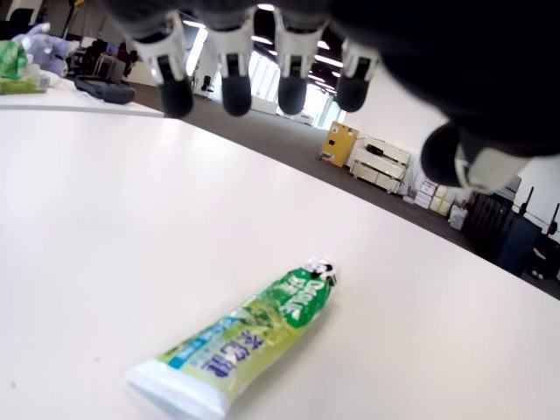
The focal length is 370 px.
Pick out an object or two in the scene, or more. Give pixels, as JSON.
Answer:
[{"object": "tube", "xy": [244, 345]}]

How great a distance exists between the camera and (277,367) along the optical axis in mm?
165

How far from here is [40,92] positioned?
562mm

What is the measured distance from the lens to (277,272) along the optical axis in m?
0.26

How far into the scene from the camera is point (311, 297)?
0.667 ft

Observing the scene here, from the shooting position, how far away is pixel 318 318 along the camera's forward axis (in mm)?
222
